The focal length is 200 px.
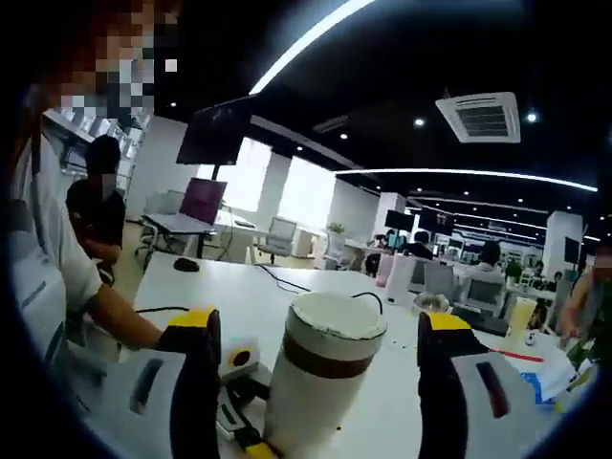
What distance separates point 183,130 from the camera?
3411 mm

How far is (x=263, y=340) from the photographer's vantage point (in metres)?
0.363

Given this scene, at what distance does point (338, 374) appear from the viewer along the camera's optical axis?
85mm

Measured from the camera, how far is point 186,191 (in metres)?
1.013

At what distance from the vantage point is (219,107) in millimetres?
880

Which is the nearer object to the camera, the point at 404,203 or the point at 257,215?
the point at 257,215

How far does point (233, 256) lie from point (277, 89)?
2810 mm

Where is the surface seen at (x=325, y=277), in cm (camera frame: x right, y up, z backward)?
(4.4, -28.4, -100.4)

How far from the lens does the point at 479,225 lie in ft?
15.265

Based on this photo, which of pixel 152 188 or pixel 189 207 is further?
pixel 152 188

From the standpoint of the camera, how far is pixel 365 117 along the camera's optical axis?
310.9 centimetres

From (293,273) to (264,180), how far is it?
4.370m

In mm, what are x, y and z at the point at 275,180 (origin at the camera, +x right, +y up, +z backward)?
(-1074, 1097, -5132)

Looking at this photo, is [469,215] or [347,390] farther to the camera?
[469,215]

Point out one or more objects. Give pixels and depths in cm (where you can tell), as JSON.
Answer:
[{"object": "mouse", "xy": [185, 263], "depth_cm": 60.5}, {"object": "black cable", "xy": [283, 281]}]

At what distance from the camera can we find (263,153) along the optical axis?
481.2 cm

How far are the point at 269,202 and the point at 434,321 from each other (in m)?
5.183

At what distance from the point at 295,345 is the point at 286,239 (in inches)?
129.76
